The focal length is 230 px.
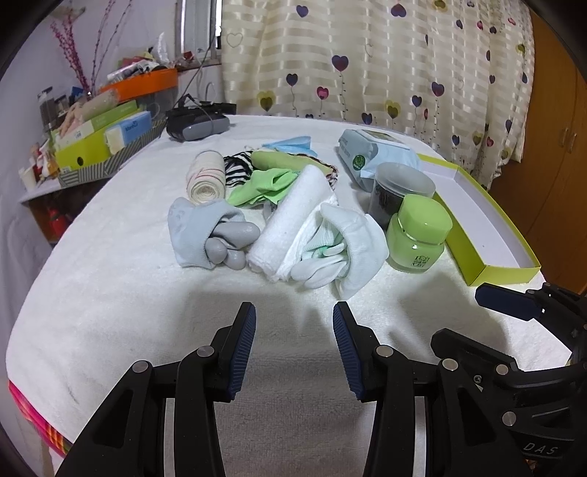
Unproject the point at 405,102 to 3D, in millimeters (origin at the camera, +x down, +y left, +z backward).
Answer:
(-546, -420, -639)

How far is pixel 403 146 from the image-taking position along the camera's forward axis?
0.260 m

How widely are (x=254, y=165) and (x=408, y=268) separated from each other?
225mm

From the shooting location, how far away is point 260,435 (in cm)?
9.9

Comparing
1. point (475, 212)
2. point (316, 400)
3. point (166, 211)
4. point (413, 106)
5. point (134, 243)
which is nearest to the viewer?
point (316, 400)

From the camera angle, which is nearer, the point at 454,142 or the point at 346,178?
the point at 346,178

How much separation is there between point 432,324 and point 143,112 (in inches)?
28.88

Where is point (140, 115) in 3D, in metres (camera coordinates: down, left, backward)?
(-0.344, 0.393, -0.408)

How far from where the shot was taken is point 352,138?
0.312 m

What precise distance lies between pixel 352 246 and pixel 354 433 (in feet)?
0.409

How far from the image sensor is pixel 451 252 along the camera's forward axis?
0.217 metres

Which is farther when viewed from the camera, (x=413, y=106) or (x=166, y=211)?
(x=413, y=106)

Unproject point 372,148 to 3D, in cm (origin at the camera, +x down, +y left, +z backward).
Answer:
(-13.3, -10.5, -26.5)

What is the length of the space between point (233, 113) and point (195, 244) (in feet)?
1.411

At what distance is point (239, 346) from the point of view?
0.085 m

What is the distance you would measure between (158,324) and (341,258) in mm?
147

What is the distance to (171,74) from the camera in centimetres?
53.1

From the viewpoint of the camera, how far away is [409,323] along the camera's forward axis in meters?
0.157

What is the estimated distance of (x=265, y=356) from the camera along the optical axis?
0.138m

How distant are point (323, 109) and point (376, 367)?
0.828 meters

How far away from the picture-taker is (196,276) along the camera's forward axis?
0.591 feet

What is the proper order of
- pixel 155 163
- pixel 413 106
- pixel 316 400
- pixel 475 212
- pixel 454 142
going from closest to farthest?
pixel 316 400 < pixel 475 212 < pixel 155 163 < pixel 413 106 < pixel 454 142

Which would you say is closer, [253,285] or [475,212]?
[253,285]
